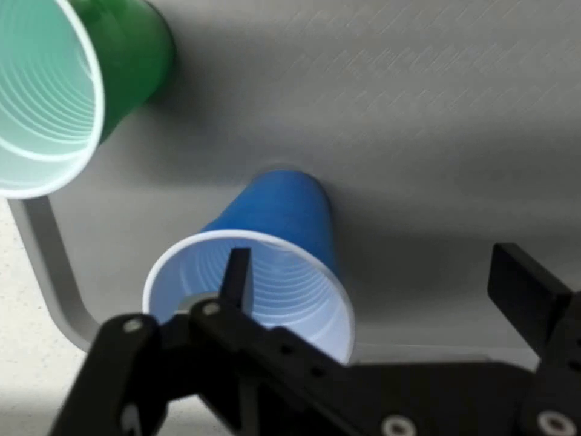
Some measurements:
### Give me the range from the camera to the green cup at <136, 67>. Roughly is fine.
about 20 cm

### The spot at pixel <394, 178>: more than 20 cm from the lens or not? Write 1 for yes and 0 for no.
1

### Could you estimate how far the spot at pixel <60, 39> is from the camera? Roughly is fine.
about 24 cm

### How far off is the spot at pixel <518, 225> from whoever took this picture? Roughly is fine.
about 28 cm

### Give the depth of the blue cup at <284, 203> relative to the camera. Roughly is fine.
about 22 cm

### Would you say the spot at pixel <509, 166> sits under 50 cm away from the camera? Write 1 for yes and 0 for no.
1

